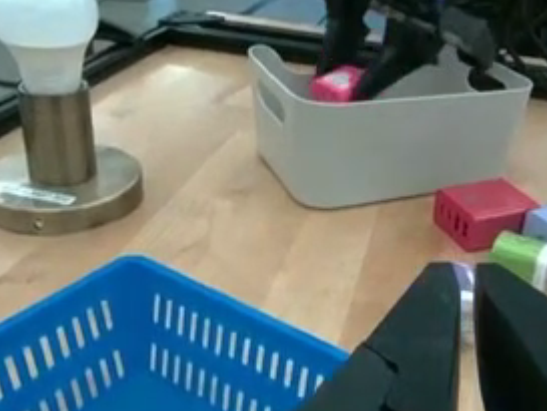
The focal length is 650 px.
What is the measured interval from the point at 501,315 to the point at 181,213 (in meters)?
0.421

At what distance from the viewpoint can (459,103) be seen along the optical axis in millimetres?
482

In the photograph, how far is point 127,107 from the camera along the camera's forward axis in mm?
679

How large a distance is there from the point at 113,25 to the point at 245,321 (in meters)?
0.599

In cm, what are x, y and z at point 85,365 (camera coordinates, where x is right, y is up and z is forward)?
(-8.2, -7.2, 31.9)

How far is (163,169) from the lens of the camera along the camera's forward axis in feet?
1.824

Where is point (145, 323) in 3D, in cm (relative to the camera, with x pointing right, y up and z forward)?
(-5.9, -5.6, 33.2)

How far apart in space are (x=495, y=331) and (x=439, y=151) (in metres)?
0.435

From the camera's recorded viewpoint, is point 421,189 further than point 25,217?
Yes

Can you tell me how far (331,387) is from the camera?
6.7cm

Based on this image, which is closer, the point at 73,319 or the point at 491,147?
the point at 73,319

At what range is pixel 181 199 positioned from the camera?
0.511 meters

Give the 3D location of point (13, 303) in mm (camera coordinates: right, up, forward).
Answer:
(-142, -54, 401)

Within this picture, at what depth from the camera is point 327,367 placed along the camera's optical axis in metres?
0.272

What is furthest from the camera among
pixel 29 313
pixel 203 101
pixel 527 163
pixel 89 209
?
pixel 203 101

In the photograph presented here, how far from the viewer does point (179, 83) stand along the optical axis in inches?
29.64

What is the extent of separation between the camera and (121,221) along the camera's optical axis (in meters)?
0.483

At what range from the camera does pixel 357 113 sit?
0.461 meters

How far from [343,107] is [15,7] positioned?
211 millimetres

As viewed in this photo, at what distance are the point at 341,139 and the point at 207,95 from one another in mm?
288

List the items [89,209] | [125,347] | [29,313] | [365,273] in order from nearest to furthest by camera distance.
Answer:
[29,313] → [125,347] → [365,273] → [89,209]

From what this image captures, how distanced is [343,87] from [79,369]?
28.7cm
